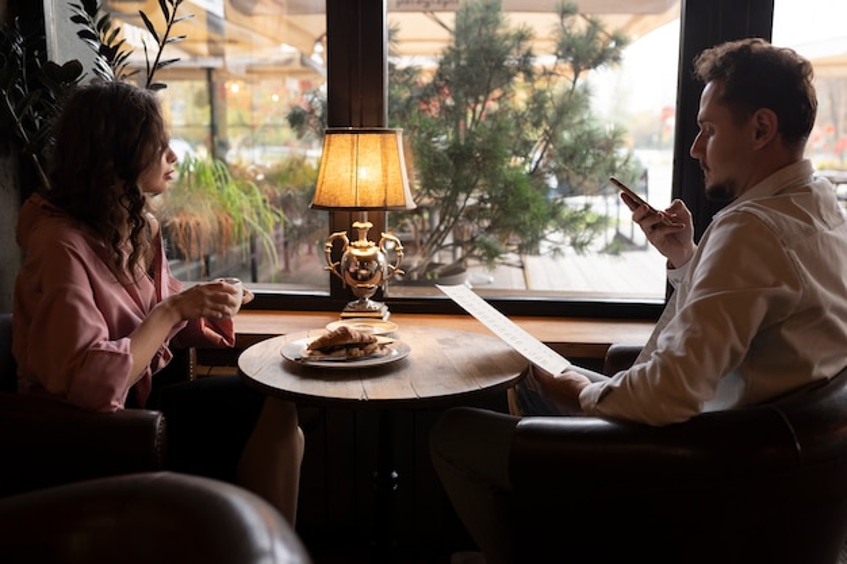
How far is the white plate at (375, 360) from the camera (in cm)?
189.8
